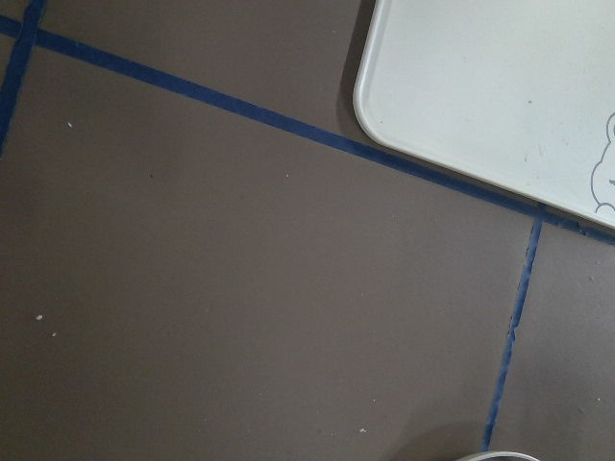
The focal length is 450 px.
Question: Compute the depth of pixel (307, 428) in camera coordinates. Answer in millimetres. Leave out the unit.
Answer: 322

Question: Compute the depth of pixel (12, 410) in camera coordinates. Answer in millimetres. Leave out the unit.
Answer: 258

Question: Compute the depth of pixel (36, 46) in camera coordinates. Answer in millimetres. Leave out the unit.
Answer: 252

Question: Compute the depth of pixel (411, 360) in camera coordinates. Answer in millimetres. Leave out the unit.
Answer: 350

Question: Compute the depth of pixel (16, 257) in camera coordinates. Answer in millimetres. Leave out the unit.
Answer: 255

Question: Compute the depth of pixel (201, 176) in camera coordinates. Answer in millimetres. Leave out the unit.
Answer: 287

